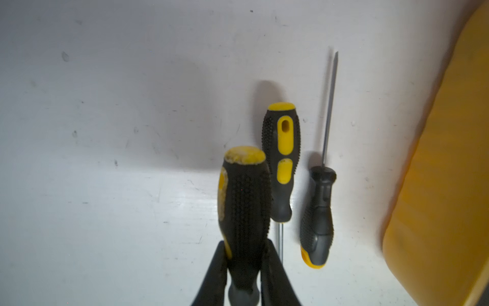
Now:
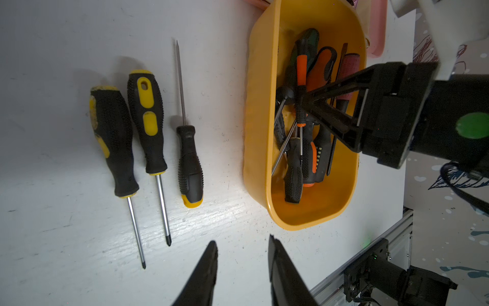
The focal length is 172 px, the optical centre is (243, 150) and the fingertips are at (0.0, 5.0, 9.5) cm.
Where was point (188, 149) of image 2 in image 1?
[322, 202]
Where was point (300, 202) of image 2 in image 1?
out of view
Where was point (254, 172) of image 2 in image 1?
[413, 252]
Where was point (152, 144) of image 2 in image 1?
[282, 191]
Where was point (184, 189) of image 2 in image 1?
[308, 246]
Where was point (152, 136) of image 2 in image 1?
[284, 183]
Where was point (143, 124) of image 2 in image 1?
[276, 172]
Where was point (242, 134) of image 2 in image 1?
[396, 182]
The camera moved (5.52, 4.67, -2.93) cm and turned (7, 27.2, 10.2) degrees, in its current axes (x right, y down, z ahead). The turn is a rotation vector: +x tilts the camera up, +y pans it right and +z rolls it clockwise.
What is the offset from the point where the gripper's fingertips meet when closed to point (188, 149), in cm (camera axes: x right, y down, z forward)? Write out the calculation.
Same point in image 1: (322, 202)
Lens distortion: small
Without the rotation = (322, 202) rotated by (-7, -27.2, -10.2) degrees = (246, 212)
Parallax in y = 212 - 149 = 63 px
Pixels from centre = 212 - 150 = 62 px
Depth = (focal length · move down - pixels from centre · move ahead) / parallax = (172 · 4.67 - 62 · (-2.93)) / 63 = (803.24 - (-181.66)) / 63 = 984.9 / 63 = 15.6 cm
Right of the camera = (x - centre x) · depth / focal length = (188 - 243) · 15.6 / 172 = -5.0 cm
Down from the camera = (y - centre y) · depth / focal length = (149 - 150) · 15.6 / 172 = -0.1 cm
Offset = (right, down, depth) - fingertips = (-5.0, -0.1, 15.6) - (0.0, 5.0, 9.5) = (-5.0, -5.1, 6.1) cm
Between the fingers? no
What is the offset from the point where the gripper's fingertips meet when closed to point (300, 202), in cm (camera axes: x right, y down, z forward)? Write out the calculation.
Same point in image 1: out of view, so can't triangulate
Estimated depth ≈ 23.2 cm
Right of the camera ≈ 7.8 cm
Down from the camera ≈ 6.7 cm
Offset = (right, down, depth) - fingertips = (7.8, 6.7, 23.2) - (0.0, 5.0, 9.5) = (7.8, 1.7, 13.7) cm
Between the fingers? no
